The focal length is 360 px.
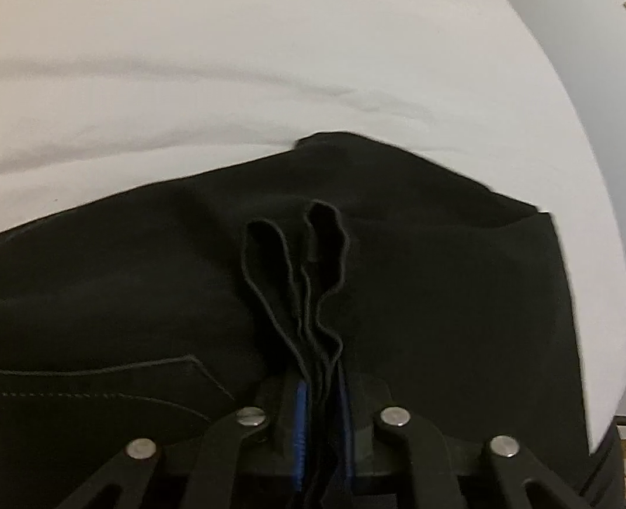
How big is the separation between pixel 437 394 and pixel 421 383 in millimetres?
11

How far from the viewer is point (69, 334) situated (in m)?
0.096

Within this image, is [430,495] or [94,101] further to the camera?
[94,101]

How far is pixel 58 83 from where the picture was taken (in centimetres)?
13.4

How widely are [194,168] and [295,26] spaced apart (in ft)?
0.466

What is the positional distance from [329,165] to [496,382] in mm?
139

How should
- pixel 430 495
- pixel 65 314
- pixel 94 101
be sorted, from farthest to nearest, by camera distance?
pixel 94 101 > pixel 65 314 > pixel 430 495

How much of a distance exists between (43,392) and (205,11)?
222mm

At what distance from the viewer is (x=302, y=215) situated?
139 millimetres

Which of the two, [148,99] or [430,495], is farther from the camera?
[148,99]

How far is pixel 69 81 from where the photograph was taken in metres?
0.137

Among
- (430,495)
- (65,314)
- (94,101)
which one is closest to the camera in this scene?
(430,495)

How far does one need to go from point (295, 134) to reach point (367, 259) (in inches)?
3.10

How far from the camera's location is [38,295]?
9.5cm

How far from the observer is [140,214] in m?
0.121

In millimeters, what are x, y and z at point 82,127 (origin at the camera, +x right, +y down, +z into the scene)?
(-105, -57, 133)

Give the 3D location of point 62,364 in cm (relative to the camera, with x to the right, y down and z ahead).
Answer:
(-8.1, 3.5, 9.3)

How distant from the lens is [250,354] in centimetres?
12.0

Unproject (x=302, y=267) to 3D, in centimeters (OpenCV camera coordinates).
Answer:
(-0.4, 0.5, 12.8)

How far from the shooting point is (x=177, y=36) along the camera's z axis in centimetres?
17.2

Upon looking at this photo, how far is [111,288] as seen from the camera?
10.7 cm

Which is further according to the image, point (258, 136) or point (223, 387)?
point (258, 136)

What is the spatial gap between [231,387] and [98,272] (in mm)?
60
